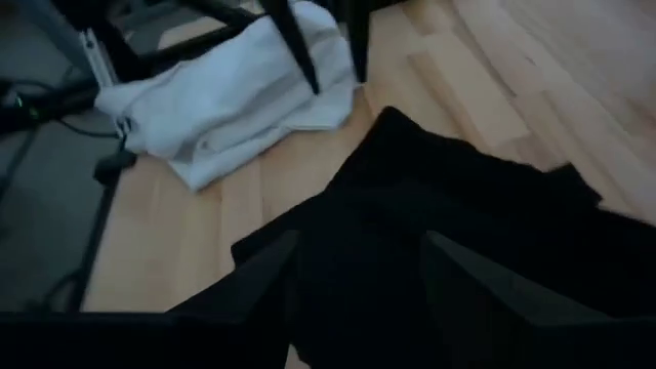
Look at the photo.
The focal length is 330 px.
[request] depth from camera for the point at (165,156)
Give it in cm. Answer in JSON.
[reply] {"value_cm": 39.6}
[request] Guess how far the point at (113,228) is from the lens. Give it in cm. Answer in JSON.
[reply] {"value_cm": 38.9}
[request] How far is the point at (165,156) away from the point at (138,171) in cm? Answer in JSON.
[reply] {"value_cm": 7.0}
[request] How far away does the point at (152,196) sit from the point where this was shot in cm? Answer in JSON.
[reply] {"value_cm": 40.1}
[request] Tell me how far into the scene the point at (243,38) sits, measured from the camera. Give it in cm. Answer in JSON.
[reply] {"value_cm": 39.2}
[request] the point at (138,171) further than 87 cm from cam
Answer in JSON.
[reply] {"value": false}
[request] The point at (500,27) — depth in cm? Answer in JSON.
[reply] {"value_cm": 41.0}
